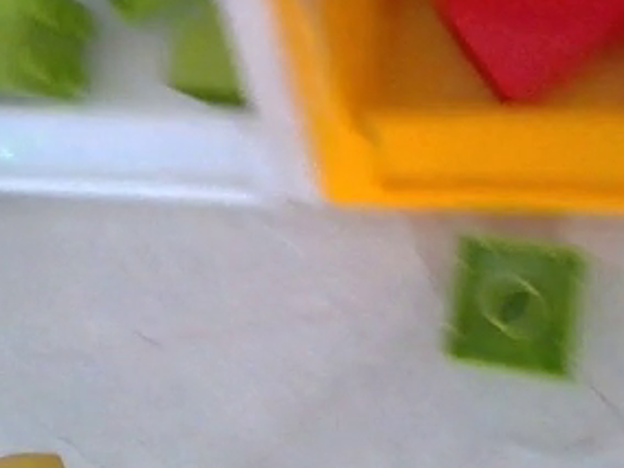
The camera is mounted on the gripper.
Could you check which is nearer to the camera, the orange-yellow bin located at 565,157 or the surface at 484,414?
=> The orange-yellow bin located at 565,157.
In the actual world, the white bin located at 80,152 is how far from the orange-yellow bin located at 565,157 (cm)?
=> ~12.2 cm.
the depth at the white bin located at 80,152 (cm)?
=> ~22.7 cm.
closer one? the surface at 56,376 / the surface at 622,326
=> The surface at 622,326.
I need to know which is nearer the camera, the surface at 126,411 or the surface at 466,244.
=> The surface at 466,244.
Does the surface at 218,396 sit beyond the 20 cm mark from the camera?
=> Yes.
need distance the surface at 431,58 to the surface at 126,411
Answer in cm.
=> ~13.6 cm.
